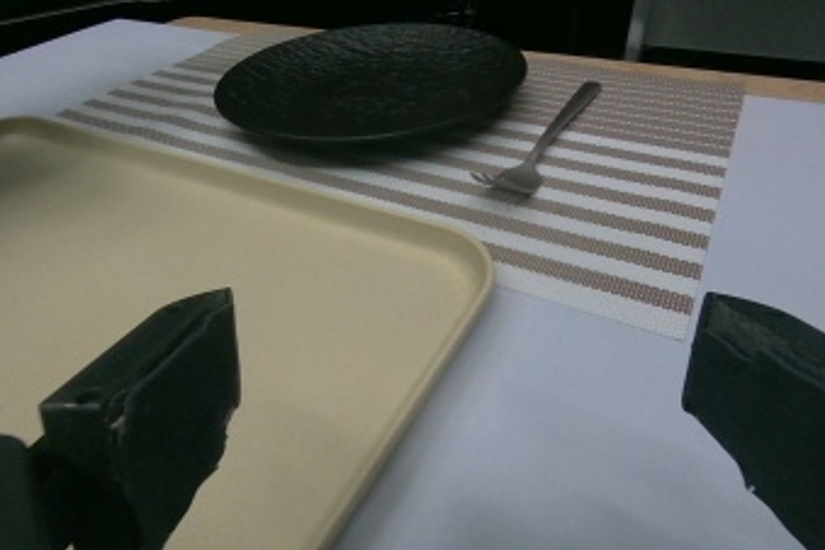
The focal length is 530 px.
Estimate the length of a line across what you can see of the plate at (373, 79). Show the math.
Physical size ≈ 20.4 cm
Edges: (215, 99), (527, 68)
Size in pixels = √((527 − 215)² + (99 − 68)²) = 314 px
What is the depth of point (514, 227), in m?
0.252
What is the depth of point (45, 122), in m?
0.354
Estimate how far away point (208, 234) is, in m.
0.260
